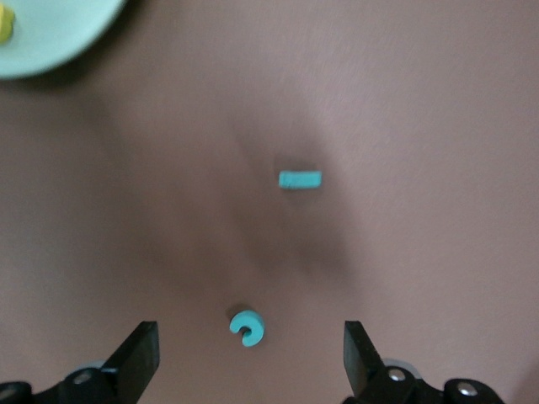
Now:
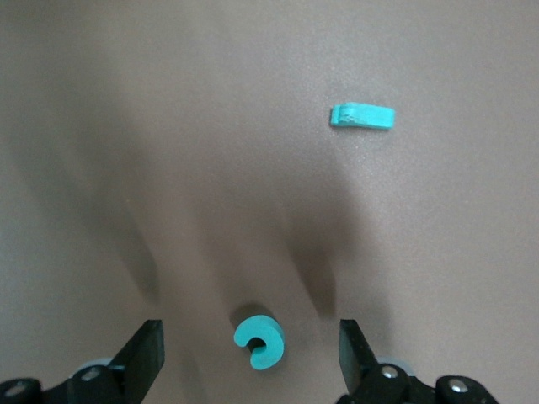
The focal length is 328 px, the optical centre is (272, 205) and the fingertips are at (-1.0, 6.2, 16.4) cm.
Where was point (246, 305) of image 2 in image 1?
[236, 305]
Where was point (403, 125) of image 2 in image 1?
[328, 181]
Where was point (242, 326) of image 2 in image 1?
[234, 319]
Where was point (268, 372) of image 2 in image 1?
[254, 347]
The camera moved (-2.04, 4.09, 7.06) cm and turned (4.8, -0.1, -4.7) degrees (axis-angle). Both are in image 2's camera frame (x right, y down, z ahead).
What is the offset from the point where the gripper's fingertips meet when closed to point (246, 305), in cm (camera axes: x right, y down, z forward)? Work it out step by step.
Match in image 1: (236, 305)
Lens distortion: small
With the camera's turn undone = (236, 305) rotated by (-4.8, 0.1, 4.7) degrees = (226, 332)
Parallax in y = 332 − 305 = 27 px
Pixels from centre = 332 − 205 = 127 px
Depth = (focal length × move down − pixels from centre × move ahead) ÷ parallax = (328 × 4.09 − 127 × 7.06) ÷ 27 = (1341.52 − 896.62) ÷ 27 = 444.9 ÷ 27 = 16.5 cm
Right of the camera = (x − centre x) × depth ÷ focal length = (246 − 272) × 16.5 ÷ 328 = -1.3 cm
Down from the camera = (y − centre y) × depth ÷ focal length = (305 − 205) × 16.5 ÷ 328 = 5.0 cm
Offset = (right, down, depth) − fingertips = (-1.3, 5.0, 16.5) − (-1.0, 6.2, 16.4) = (-0.3, -1.2, 0.1) cm
Between the fingers? maybe
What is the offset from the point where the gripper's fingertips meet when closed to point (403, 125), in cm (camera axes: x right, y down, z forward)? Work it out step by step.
Match in image 1: (328, 181)
Lens distortion: small
With the camera's turn undone = (328, 181) rotated by (-4.8, 0.1, 4.7) degrees = (329, 213)
Parallax in y = 213 − 125 = 88 px
Pixels from centre = 213 − 205 = 8 px
Depth = (focal length × move down − pixels from centre × move ahead) ÷ parallax = (328 × 4.09 − 8 × 7.06) ÷ 88 = (1341.52 − 56.48) ÷ 88 = 1285.04 ÷ 88 = 14.6 cm
Right of the camera = (x − centre x) × depth ÷ focal length = (403 − 272) × 14.6 ÷ 328 = 5.8 cm
Down from the camera = (y − centre y) × depth ÷ focal length = (125 − 205) × 14.6 ÷ 328 = -3.6 cm
Offset = (right, down, depth) − fingertips = (5.8, -3.6, 14.6) − (-1.0, 6.2, 16.4) = (6.8, -9.8, -1.8) cm
Between the fingers? no
